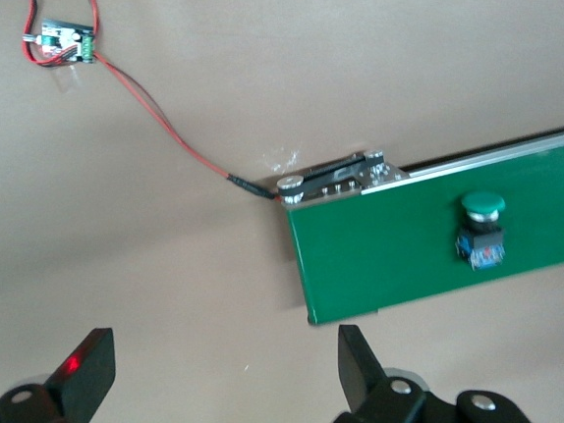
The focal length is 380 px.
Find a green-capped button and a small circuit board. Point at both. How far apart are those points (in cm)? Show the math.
Green-capped button: at (481, 202), depth ~ 39.8 cm
Small circuit board: at (60, 35), depth ~ 37.3 cm
Offset in the image plane ~ 46.2 cm
Depth offset = 39.8 - 37.3 = 2.5 cm
Distance = sqrt(offset in the image plane**2 + depth offset**2) = sqrt(46.2**2 + 2.5**2) = 46.3 cm
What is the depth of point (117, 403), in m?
0.54
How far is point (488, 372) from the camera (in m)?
0.58
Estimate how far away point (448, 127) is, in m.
0.45
